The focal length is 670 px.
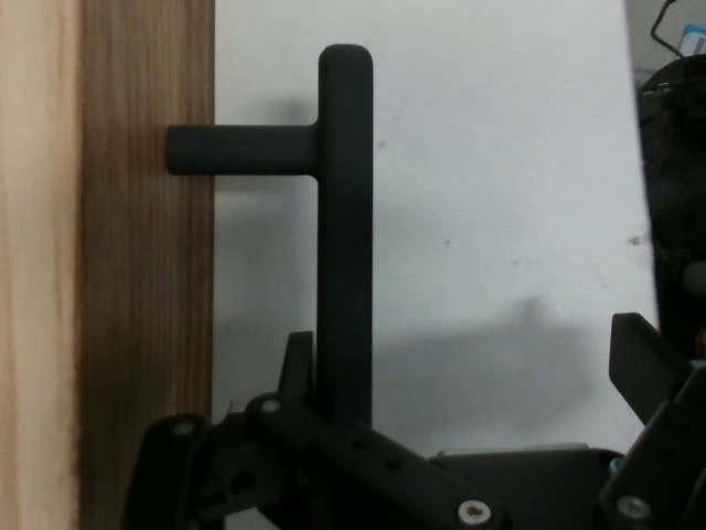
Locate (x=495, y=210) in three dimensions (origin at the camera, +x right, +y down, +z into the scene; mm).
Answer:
(54, -20, 253)

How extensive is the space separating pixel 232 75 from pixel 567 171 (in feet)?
0.437

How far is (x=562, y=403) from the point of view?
0.819 ft

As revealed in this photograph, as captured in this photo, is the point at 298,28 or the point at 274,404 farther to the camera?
the point at 298,28

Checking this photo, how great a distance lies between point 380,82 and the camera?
0.256 meters

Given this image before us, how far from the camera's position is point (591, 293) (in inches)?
9.83

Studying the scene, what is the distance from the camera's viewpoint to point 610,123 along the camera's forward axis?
25.1cm

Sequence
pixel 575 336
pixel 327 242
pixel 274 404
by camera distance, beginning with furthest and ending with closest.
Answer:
pixel 575 336 > pixel 327 242 > pixel 274 404

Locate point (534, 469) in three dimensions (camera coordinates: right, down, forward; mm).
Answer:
(30, 35, 113)

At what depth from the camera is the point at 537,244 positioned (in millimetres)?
251

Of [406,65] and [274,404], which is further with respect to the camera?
[406,65]

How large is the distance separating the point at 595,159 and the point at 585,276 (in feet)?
0.144

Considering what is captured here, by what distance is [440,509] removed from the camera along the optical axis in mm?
94

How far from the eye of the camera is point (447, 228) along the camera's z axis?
0.832 ft

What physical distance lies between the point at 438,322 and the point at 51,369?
162 mm

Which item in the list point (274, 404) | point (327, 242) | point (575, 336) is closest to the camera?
point (274, 404)

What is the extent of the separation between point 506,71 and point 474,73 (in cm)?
1.2

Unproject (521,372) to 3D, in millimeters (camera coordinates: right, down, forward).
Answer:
(63, 41, 251)

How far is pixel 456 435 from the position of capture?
0.825ft

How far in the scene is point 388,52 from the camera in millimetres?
257

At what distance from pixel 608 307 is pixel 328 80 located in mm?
142

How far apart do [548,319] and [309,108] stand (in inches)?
4.77
